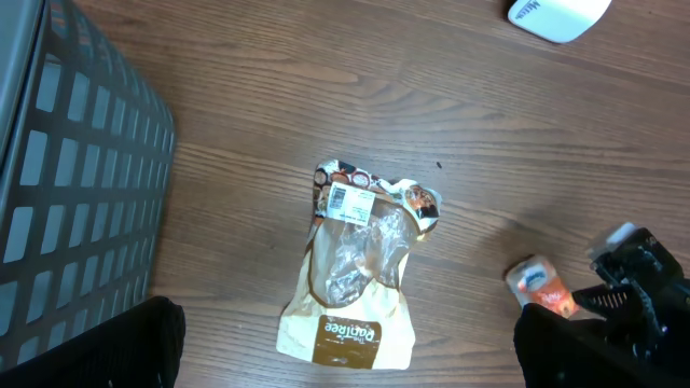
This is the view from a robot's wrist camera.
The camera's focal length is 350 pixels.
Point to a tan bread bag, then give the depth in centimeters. column 356, row 268, 37.3 cm
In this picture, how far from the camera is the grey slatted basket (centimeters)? 19.3
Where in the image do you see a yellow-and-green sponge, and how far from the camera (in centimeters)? Yellow-and-green sponge not visible
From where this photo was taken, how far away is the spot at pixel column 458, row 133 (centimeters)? 42.1
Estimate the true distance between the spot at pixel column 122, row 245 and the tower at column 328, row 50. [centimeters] Can't see any tower
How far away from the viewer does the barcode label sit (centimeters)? 37.8
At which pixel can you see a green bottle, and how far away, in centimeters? No green bottle visible
